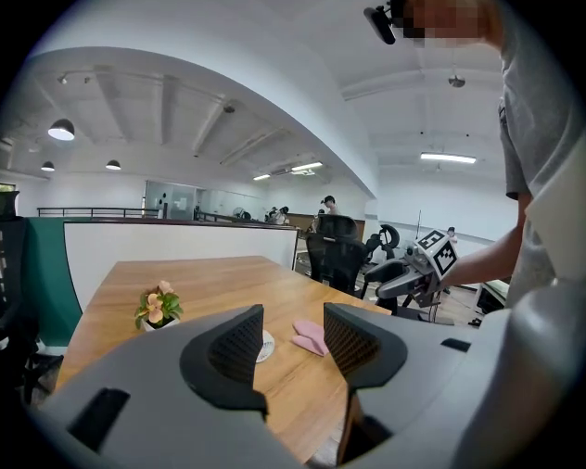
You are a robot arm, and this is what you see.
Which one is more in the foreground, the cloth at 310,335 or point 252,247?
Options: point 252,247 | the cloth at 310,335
the cloth at 310,335
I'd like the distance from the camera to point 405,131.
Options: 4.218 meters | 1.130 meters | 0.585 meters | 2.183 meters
2.183 meters
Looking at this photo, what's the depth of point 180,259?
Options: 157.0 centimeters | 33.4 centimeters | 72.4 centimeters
72.4 centimeters
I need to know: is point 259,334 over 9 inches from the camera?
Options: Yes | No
No
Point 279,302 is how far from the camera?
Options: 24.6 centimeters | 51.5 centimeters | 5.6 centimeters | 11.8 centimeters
51.5 centimeters
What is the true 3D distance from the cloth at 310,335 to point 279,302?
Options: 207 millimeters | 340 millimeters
207 millimeters
